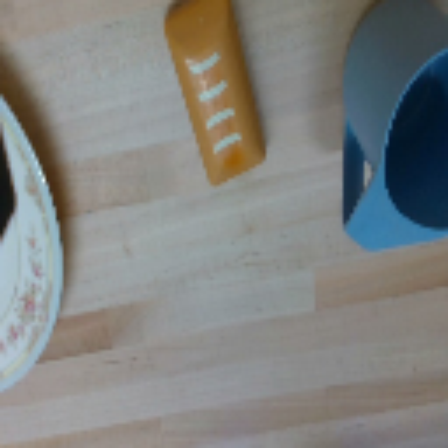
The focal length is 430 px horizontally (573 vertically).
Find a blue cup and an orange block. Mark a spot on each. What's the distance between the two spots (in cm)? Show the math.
Blue cup: pixel (400, 131), depth ≈ 31.9 cm
Orange block: pixel (218, 96), depth ≈ 29.4 cm
Difference across the image ≈ 13.4 cm
Depth difference = 31.9 − 29.4 = 2.5 cm
Total distance = √(difference across the image² + depth difference²) = √(13.4² + 2.5²) = 13.6 cm
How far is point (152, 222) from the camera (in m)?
0.35
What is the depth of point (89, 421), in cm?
43.5
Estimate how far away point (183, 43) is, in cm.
28.6
